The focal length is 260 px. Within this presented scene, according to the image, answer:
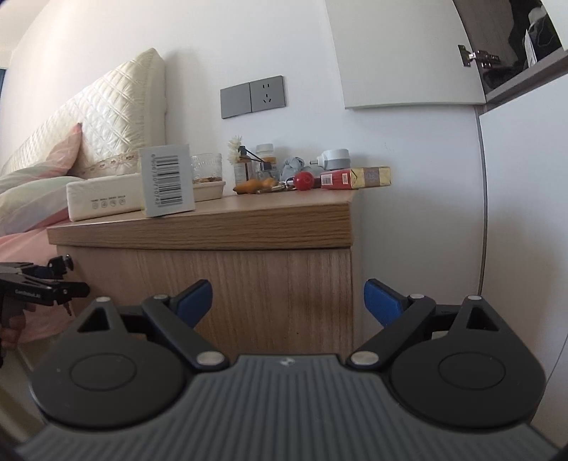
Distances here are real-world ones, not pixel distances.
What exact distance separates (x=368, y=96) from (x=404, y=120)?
10.0cm

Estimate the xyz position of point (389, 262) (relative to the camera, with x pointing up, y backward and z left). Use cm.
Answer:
(-10.4, -59.4, -24.3)

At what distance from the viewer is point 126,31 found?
2.201 ft

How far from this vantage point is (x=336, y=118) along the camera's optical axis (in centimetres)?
57.0

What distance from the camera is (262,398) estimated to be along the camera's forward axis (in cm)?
4.3

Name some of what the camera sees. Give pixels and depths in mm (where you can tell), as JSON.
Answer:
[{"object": "red-and-gold carton", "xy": [358, 177], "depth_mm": 264}, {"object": "light oak-grain bedside cabinet", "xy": [220, 227], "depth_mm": 162}, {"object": "ribbed clear glass", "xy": [207, 168]}, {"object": "shallow cream tray", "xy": [209, 188], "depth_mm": 434}]

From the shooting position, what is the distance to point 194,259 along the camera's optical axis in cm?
18.1

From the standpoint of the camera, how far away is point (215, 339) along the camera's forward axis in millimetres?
191

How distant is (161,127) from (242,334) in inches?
26.41

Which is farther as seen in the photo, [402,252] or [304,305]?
[402,252]

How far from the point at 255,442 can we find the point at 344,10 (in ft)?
2.40

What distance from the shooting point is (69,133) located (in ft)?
1.96

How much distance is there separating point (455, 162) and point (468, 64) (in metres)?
0.25

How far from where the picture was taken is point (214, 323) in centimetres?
18.8

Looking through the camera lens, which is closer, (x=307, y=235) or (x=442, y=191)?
(x=307, y=235)

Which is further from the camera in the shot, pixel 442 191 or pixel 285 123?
pixel 285 123

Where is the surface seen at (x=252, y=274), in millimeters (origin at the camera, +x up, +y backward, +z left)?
(-36, -169, 23)

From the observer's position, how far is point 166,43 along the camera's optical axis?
0.64 meters
